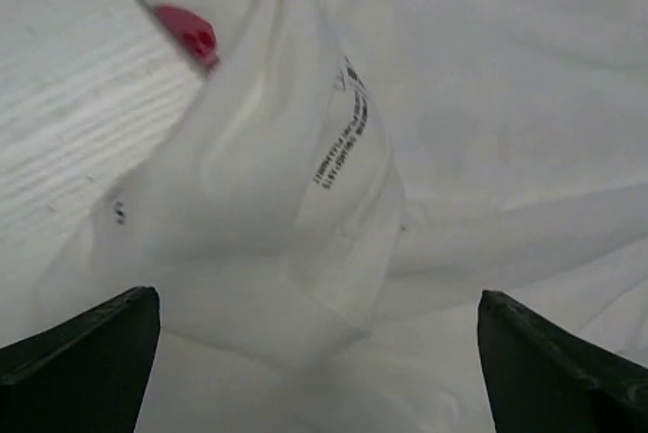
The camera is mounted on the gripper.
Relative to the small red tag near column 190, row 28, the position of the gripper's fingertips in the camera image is lower.
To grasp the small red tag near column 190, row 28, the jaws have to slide left.
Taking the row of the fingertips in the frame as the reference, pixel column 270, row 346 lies below it.
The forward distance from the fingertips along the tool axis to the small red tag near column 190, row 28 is 5.1 inches.
